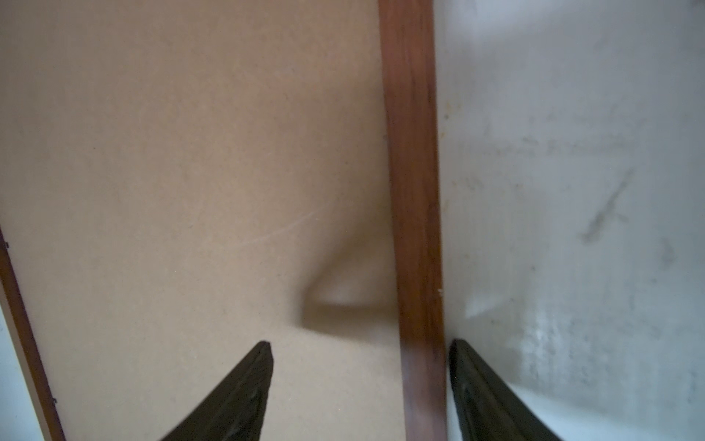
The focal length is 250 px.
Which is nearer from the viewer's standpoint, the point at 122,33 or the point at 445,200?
the point at 445,200

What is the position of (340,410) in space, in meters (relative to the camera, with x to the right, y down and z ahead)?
(-0.009, 0.087, 0.117)

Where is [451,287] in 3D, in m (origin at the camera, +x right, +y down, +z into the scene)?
(0.034, 0.025, 0.092)

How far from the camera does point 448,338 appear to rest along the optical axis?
0.313 ft

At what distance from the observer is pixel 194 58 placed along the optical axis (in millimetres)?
104

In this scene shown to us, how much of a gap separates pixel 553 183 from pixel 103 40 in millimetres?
203

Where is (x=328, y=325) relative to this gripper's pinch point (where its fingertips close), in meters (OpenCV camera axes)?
(-0.014, -0.004, 0.017)

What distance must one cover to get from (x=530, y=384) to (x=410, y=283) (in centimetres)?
5.5

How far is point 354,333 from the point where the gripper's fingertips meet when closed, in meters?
0.01

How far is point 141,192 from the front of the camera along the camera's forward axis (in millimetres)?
128

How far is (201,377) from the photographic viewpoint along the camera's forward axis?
0.14 metres

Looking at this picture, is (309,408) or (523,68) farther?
(309,408)

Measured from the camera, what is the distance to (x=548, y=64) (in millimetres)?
72

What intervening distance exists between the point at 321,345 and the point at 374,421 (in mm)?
40

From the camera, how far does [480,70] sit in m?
0.08

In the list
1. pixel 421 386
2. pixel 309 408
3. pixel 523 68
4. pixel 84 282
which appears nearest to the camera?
pixel 523 68

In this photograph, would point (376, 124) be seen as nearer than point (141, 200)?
Yes

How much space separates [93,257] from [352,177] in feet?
0.58

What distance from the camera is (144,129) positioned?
120 mm

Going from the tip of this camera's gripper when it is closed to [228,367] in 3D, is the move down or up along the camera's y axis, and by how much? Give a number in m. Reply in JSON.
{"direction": "down", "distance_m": 0.027}

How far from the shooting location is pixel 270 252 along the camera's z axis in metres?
0.11

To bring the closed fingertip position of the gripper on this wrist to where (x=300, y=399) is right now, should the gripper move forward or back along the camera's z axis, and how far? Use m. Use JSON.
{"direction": "forward", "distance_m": 0.030}

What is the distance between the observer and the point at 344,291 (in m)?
0.11

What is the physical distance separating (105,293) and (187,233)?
9.0cm

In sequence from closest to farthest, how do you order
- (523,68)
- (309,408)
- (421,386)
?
(523,68) → (421,386) → (309,408)

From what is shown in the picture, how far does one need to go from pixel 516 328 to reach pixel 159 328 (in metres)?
0.18

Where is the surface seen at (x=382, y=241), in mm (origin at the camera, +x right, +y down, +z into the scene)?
(9, 10, 97)
